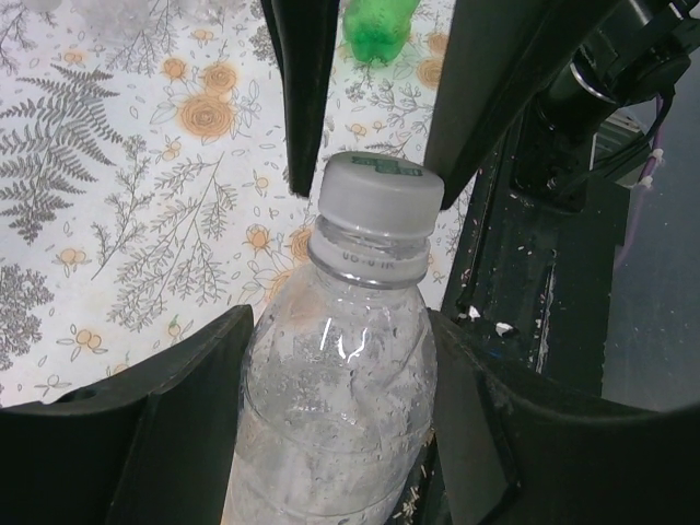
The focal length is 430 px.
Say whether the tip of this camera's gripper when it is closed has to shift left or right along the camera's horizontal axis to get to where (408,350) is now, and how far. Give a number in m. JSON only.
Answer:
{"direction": "right", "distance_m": 0.019}

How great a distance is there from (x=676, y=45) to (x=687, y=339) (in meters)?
0.237

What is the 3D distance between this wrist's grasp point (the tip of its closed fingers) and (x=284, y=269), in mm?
181

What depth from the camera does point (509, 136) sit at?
40.4 cm

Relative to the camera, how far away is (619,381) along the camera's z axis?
13.43 inches

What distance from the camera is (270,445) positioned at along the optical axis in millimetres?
114

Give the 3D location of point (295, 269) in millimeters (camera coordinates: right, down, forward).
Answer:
(-34, 2, 326)

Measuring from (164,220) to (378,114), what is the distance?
0.677 feet

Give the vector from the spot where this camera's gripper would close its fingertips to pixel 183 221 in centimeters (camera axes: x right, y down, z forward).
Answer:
(-11.8, -5.2, 17.4)

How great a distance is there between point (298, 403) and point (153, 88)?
1.124 ft

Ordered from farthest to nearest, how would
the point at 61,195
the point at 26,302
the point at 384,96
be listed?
the point at 384,96
the point at 61,195
the point at 26,302

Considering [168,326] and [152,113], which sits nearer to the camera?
[168,326]

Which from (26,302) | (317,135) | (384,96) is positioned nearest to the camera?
(317,135)

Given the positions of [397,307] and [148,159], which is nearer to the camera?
[397,307]

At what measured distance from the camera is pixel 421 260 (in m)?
0.107

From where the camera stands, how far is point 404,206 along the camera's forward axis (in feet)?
0.312

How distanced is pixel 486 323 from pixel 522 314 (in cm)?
3.3

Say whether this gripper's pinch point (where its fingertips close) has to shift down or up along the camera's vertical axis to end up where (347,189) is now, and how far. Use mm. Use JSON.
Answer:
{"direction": "up", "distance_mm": 35}

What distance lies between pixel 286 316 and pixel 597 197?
38.8 cm

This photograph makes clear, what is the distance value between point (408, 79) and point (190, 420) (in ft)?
1.282

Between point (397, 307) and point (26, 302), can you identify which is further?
point (26, 302)

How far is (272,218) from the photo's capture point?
33.7cm

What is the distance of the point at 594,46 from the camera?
12.64 inches

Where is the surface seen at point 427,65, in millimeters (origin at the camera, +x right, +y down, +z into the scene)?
(84, -196, 416)

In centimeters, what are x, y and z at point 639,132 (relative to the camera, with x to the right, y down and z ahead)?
(30.5, -13.7, 43.4)

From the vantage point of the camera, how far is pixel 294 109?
9.0cm

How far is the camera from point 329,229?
4.04 inches
